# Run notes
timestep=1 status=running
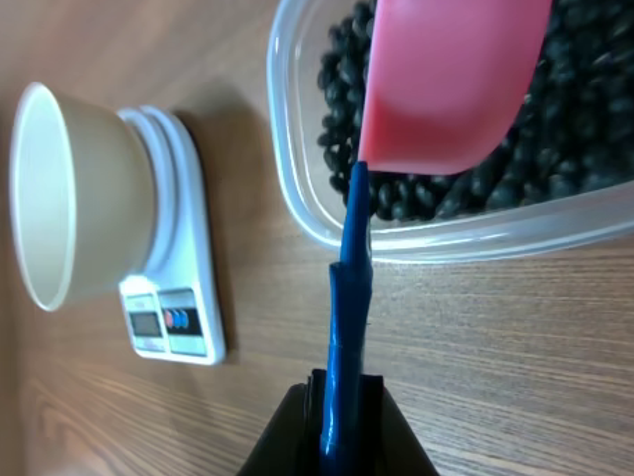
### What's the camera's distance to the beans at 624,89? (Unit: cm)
13

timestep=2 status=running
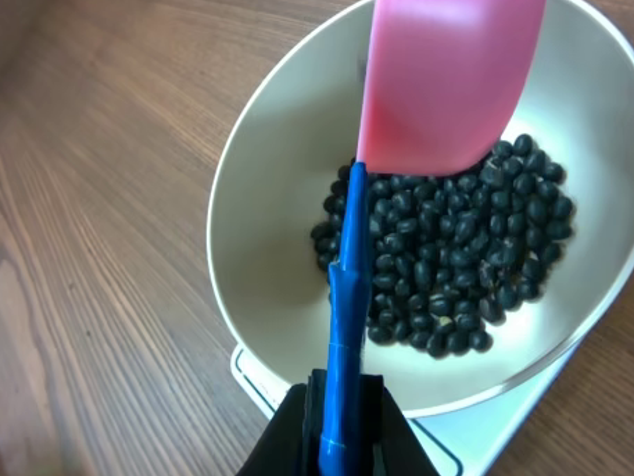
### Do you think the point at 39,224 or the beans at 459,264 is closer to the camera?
beans at 459,264

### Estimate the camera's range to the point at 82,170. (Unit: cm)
49

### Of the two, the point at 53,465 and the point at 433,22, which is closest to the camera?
point at 433,22

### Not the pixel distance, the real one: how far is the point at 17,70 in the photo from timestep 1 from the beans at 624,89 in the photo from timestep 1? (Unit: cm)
95

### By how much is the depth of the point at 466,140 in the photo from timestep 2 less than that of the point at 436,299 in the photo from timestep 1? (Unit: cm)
10

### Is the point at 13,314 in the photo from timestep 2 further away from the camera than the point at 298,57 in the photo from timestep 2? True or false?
true

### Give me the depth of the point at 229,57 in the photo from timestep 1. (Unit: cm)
34

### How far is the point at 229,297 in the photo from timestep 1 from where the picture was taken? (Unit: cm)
36

